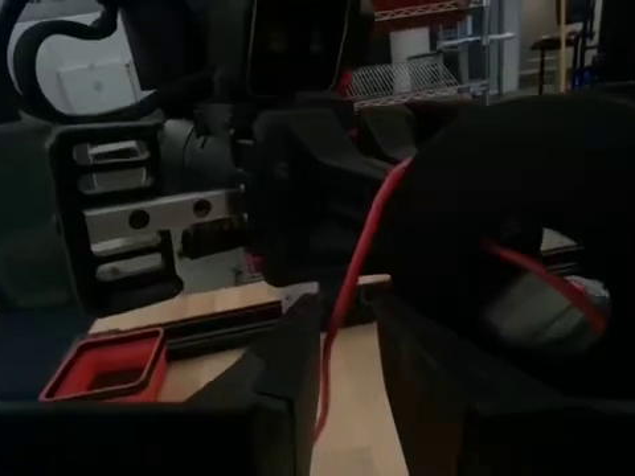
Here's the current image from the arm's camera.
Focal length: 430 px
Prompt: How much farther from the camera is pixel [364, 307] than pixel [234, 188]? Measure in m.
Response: 0.436 m

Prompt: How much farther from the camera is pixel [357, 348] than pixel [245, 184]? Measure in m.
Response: 0.384 m

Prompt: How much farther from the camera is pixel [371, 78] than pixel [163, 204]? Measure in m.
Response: 1.941 m

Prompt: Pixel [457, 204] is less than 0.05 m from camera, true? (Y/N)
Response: N

